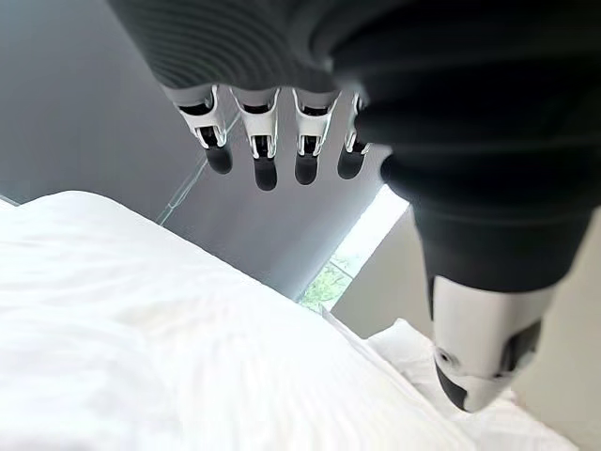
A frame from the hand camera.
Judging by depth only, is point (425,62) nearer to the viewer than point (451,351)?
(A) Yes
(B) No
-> A
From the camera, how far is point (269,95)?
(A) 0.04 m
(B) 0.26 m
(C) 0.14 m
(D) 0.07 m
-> C
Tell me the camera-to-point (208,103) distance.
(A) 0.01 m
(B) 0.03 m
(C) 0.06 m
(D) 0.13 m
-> D
